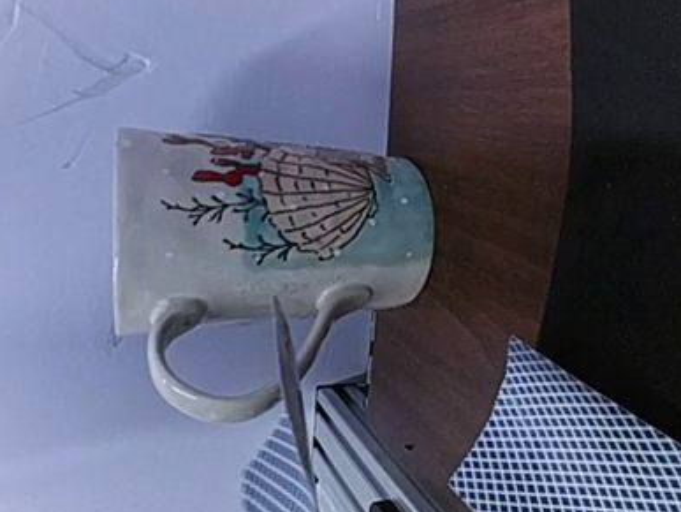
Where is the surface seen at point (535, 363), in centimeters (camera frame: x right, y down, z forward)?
(5.8, 3.2, 17.0)

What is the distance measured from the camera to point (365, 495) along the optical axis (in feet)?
1.107

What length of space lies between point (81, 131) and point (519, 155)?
0.827 ft

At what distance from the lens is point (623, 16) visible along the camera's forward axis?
0.474 feet

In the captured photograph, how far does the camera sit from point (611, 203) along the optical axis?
6.24 inches

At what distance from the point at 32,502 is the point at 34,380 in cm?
10.0

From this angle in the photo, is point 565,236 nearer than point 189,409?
Yes

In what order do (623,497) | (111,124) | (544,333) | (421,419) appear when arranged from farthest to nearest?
(111,124) > (421,419) > (544,333) > (623,497)

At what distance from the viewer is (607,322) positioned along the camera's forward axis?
161 millimetres

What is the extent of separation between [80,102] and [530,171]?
0.850 feet

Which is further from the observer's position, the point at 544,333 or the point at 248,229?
the point at 248,229

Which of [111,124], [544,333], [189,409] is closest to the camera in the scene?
[544,333]

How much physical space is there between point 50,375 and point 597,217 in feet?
1.104

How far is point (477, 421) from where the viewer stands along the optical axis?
0.234m

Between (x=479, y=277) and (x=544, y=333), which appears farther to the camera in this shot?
(x=479, y=277)

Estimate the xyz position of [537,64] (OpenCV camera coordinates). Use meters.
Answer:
(0.069, -0.066, 0.194)

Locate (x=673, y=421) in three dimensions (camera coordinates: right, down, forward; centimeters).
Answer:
(8.8, 4.4, 13.7)

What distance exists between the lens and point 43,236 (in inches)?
13.12

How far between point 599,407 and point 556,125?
93 millimetres

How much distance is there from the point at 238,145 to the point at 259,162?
0.045 ft

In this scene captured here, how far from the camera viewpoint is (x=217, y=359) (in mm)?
385

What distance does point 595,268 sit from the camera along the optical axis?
0.166 m

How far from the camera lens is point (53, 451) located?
0.364 metres
